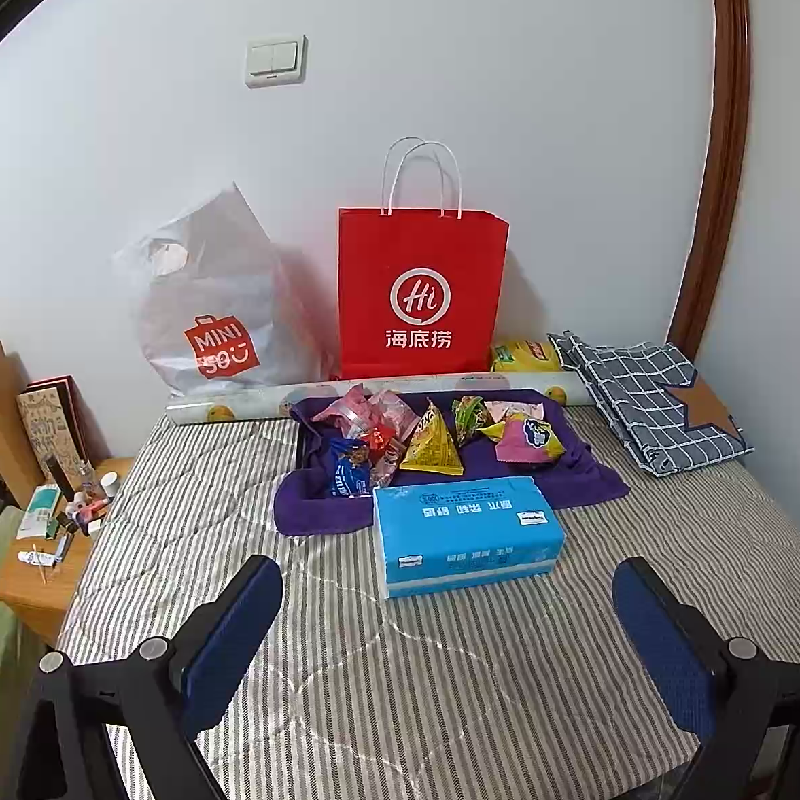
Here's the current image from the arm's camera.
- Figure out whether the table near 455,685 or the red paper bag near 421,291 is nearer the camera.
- The table is nearer.
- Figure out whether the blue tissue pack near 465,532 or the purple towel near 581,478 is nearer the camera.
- The blue tissue pack is nearer.
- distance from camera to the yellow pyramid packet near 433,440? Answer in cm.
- I'd estimate 47.3 cm.
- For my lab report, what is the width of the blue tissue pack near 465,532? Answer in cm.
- Approximately 9.4 cm.
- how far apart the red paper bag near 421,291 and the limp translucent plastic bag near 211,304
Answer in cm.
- 28.6 cm or so.
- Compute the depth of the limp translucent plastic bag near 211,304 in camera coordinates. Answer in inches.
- It's 17.7 in away.
